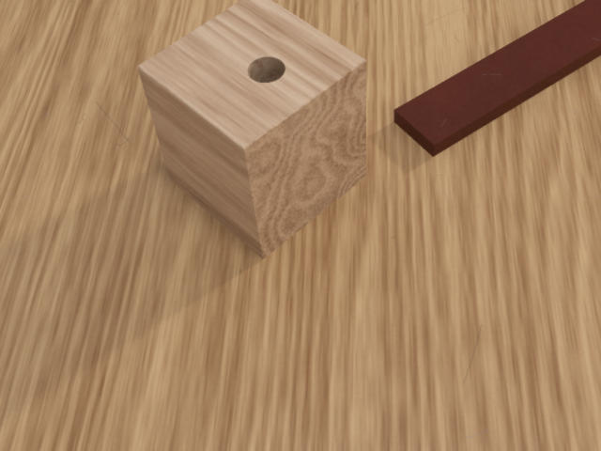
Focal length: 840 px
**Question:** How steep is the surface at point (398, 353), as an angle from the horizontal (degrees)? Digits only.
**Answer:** 0

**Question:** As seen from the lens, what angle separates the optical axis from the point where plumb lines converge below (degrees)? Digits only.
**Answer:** 37

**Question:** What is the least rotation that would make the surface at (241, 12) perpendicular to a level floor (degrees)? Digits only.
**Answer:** 90

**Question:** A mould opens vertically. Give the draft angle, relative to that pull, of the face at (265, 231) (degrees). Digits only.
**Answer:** 0

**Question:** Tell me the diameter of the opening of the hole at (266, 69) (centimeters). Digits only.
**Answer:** 1.6

